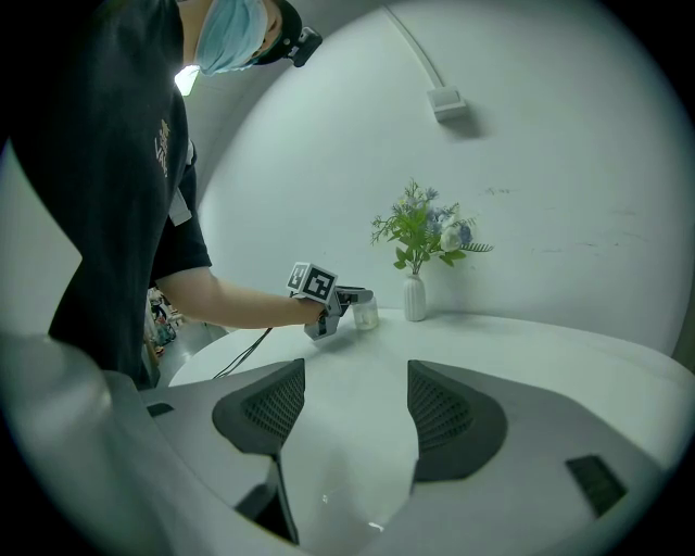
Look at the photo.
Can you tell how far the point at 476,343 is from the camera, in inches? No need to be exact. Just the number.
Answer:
11
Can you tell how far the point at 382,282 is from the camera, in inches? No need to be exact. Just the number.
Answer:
21
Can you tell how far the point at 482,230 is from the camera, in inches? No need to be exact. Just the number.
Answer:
14
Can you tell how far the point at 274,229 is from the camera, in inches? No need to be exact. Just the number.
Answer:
34
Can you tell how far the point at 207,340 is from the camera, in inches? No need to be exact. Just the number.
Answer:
90
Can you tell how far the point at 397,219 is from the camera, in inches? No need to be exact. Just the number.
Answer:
13
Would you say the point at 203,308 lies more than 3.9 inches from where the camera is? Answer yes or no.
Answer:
yes
